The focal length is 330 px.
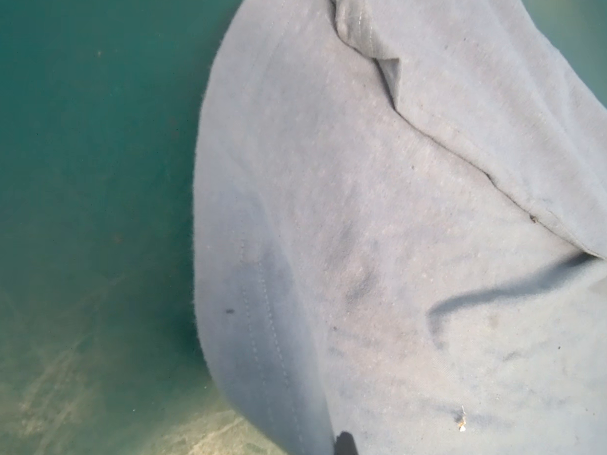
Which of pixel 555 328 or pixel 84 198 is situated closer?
pixel 84 198

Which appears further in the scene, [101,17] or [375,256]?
[375,256]

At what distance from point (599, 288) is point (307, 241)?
25.7 centimetres

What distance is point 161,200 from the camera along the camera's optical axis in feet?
0.460

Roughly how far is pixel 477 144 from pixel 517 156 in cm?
4.1

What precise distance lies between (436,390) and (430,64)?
0.586 ft

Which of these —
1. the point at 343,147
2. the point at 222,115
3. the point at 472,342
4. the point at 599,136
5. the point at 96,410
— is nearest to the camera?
the point at 96,410

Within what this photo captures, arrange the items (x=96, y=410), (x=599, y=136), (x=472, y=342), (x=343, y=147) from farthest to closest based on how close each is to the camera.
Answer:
(x=599, y=136) > (x=472, y=342) > (x=343, y=147) > (x=96, y=410)

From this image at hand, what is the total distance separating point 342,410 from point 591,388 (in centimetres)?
22.3

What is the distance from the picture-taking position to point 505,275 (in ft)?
0.692

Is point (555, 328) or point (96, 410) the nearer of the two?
point (96, 410)

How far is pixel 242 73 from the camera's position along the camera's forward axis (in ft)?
0.517

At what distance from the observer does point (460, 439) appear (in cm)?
18.6

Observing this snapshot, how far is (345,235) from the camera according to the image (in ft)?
0.555

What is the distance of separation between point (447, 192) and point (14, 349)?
0.693ft

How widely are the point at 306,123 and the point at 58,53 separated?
0.099m

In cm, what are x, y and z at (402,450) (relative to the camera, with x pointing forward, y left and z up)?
(17.1, -5.4, -11.3)

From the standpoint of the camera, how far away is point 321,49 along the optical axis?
0.173 metres

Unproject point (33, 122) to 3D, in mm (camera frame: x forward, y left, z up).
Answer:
(127, 96, 35)

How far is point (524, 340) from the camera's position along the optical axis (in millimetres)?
213

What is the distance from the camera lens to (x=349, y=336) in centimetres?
16.5

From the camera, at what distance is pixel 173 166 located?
0.143 m

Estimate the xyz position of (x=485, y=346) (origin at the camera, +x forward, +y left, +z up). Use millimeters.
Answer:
(199, -116, -71)
